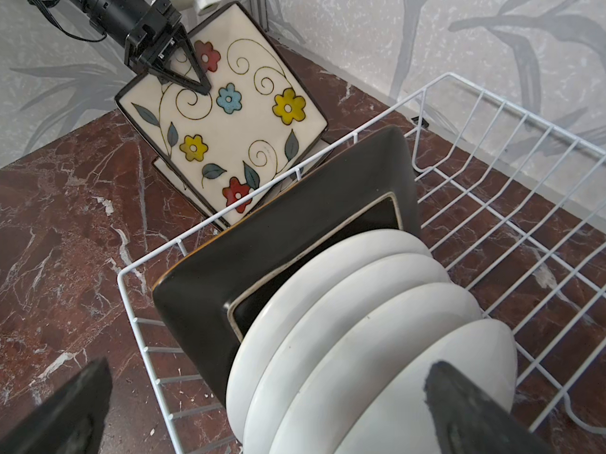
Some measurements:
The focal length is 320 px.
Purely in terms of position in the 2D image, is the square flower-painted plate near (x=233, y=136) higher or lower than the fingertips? higher
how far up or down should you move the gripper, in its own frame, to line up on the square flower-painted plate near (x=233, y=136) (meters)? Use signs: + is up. -0.043
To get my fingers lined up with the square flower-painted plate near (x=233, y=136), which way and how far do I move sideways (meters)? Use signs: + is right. -0.037
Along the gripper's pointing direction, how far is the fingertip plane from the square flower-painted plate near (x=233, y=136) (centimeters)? 35.6
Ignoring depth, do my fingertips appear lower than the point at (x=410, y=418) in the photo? no
